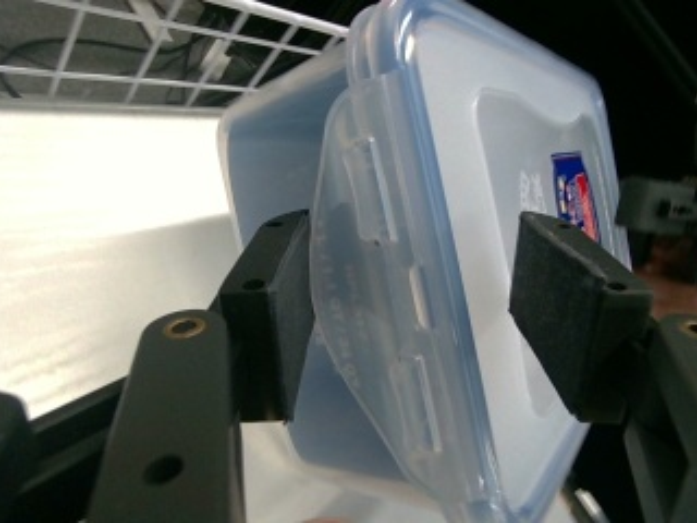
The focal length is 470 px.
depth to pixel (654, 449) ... 6.6 centimetres.
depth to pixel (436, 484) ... 11.9 centimetres.
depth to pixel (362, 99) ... 10.6 centimetres.
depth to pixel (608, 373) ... 7.9 centimetres.
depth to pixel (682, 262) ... 24.3 centimetres.
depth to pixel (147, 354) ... 6.8 centimetres.
